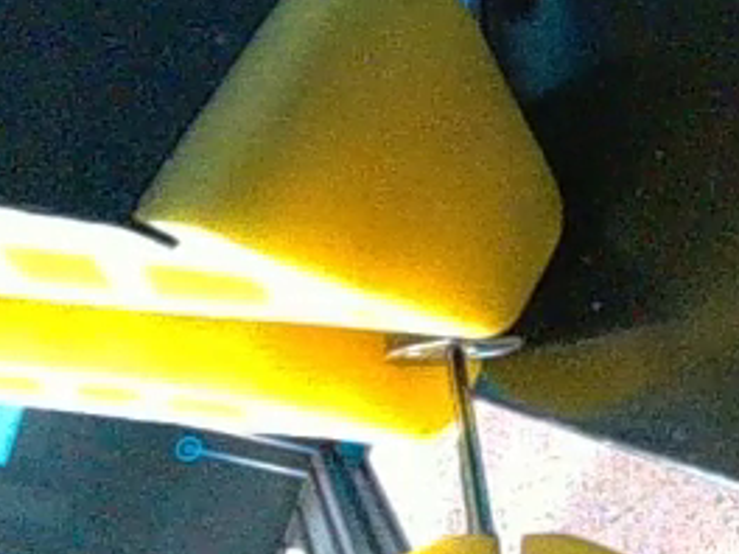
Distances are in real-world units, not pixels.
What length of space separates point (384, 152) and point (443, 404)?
0.046m

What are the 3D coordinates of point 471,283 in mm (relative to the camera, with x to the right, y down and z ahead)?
(9, 1, 97)

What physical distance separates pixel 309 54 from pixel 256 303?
0.023 m

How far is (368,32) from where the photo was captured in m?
0.085

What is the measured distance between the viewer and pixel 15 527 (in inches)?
30.12

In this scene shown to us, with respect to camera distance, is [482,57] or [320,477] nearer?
[482,57]

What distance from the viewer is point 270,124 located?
0.265ft

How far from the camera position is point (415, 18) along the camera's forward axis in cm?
8.9

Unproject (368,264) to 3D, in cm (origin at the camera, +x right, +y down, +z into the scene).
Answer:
(0.0, -0.1, 8.9)

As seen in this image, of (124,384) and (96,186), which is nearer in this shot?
(96,186)

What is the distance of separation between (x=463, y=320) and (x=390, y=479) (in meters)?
0.561

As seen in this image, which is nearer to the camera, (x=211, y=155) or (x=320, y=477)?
(x=211, y=155)

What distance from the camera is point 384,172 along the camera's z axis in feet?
0.291

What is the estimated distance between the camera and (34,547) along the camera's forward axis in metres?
0.772

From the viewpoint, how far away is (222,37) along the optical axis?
8.1 cm

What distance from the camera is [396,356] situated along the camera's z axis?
0.407ft

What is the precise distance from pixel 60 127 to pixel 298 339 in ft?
0.176
